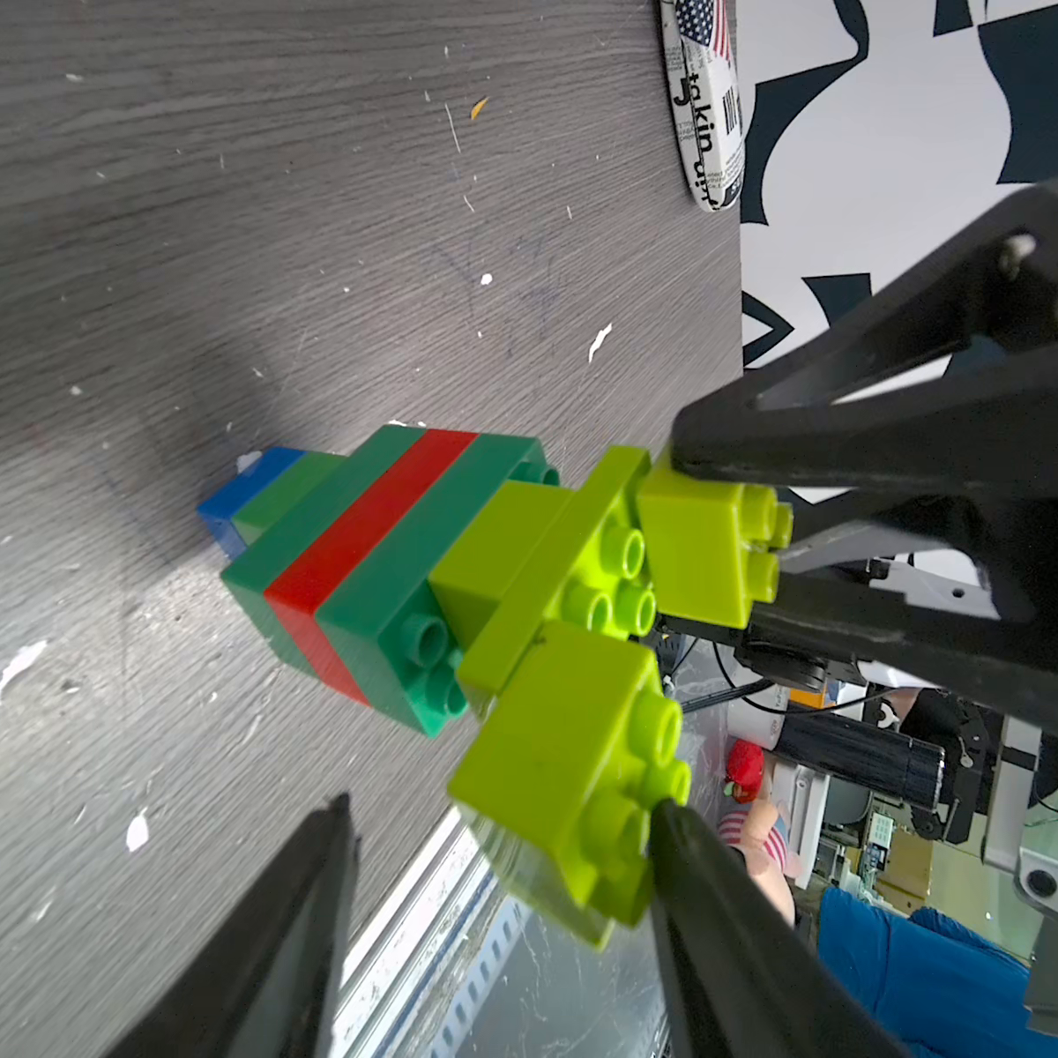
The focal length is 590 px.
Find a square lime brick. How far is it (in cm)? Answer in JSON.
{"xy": [560, 780], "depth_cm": 7.9}
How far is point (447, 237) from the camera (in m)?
0.244
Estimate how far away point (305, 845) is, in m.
0.086
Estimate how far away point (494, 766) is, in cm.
8.3
